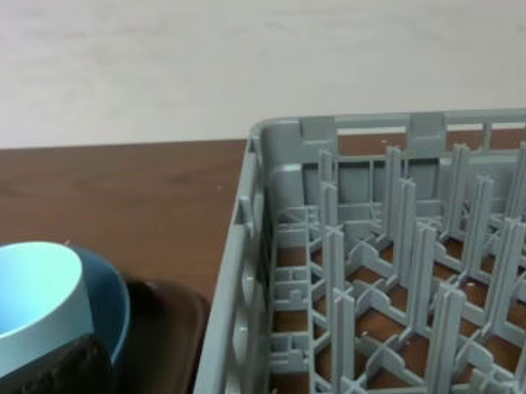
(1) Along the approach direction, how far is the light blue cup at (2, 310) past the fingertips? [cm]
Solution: 14.5 centimetres
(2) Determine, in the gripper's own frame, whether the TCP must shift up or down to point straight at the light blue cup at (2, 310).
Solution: down
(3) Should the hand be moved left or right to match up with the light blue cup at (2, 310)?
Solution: left
